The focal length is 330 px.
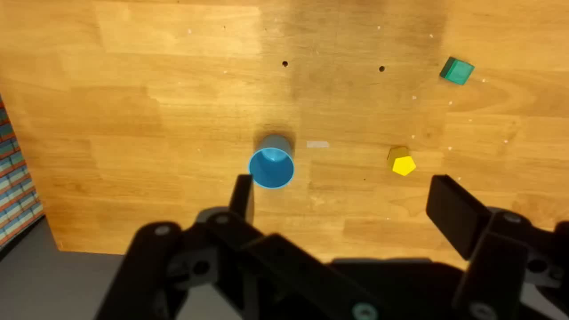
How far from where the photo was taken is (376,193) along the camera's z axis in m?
0.65

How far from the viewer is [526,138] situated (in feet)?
1.90

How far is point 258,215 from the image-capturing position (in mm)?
690

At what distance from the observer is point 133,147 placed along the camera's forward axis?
640mm

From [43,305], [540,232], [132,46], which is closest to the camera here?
[540,232]

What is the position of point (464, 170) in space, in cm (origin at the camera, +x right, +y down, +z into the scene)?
(33.5, 1.7, 61.3)

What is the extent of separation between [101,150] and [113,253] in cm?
27.1

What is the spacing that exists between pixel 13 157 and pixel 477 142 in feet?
3.19

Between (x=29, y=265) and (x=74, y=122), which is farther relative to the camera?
(x=29, y=265)

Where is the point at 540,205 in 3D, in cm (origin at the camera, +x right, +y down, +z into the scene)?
(49.6, 8.7, 63.7)

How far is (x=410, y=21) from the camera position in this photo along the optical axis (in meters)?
0.51

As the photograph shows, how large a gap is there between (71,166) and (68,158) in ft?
0.06

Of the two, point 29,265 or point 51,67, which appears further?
point 29,265

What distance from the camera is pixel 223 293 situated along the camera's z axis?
112 millimetres

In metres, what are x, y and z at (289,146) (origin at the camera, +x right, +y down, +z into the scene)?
(0.006, -0.028, 0.605)

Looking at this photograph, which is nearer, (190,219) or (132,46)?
(132,46)

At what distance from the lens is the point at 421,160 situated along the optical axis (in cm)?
61.1

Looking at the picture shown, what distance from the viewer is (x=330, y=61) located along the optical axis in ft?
1.79

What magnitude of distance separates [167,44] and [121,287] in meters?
0.55

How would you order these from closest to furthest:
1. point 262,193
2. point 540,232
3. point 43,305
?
1. point 540,232
2. point 262,193
3. point 43,305

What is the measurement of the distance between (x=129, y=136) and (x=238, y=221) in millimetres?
596

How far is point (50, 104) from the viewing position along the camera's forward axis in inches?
24.10

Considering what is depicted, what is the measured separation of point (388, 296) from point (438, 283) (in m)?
0.02
